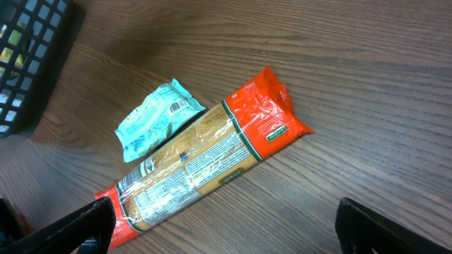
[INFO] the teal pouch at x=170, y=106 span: 124 mm
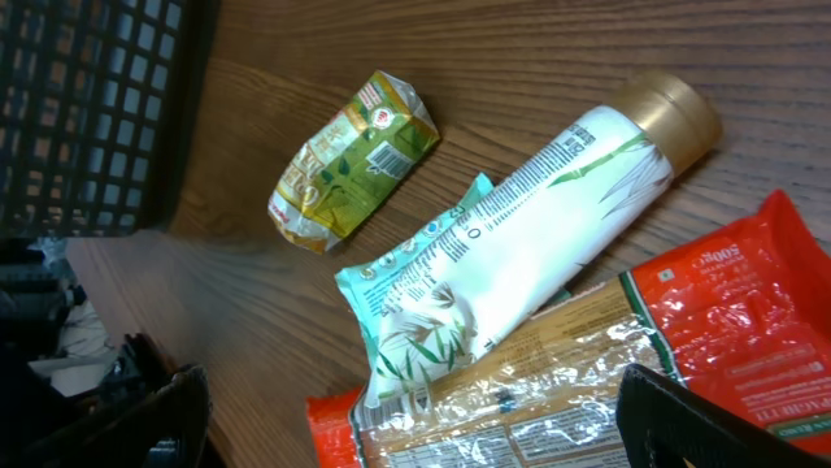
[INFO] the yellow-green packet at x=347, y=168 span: 133 mm
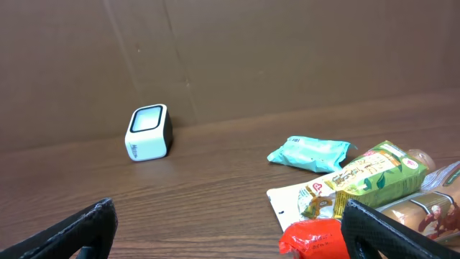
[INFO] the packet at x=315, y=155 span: 113 mm
